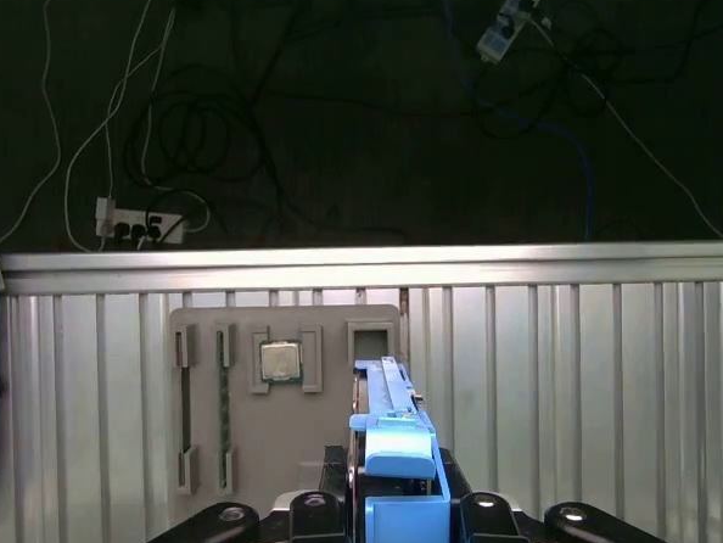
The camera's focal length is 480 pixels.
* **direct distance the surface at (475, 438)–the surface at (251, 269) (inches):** 10.2
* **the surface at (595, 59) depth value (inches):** 51.0
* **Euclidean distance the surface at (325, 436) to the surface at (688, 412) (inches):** 13.5
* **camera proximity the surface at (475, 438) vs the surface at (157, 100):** surface at (475, 438)
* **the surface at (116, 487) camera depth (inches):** 17.3
